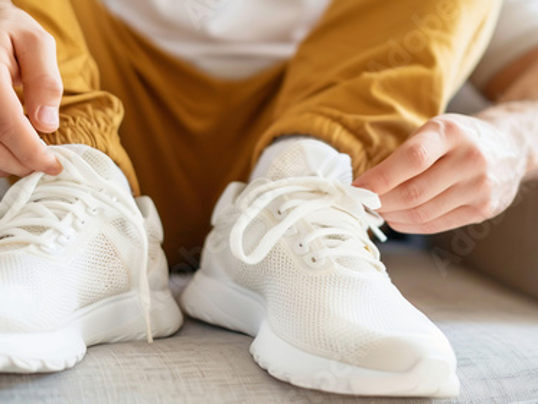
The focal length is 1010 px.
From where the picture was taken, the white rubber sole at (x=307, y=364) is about 77.4 cm away.
